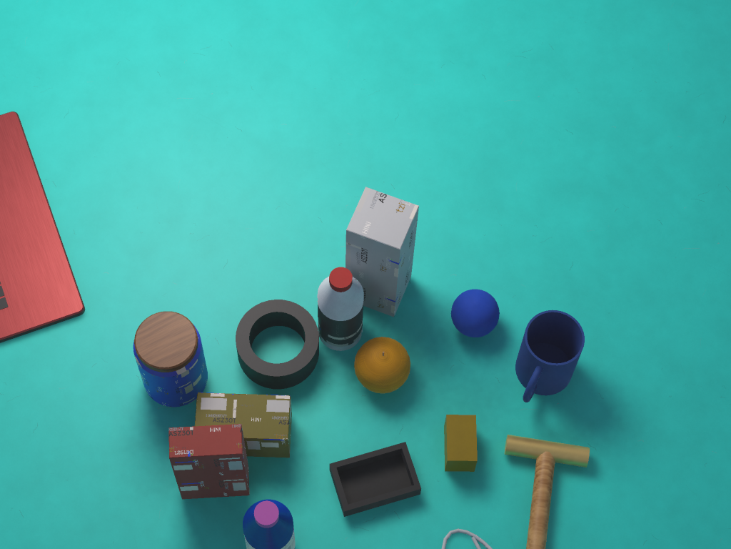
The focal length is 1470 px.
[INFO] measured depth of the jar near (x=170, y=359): 1.88 m
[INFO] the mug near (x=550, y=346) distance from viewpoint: 2.05 m
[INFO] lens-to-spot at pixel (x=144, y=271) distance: 2.09 m
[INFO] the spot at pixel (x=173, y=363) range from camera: 1.88 m
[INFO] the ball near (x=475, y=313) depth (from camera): 2.00 m
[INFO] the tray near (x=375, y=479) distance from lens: 1.96 m
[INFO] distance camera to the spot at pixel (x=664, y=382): 2.03 m
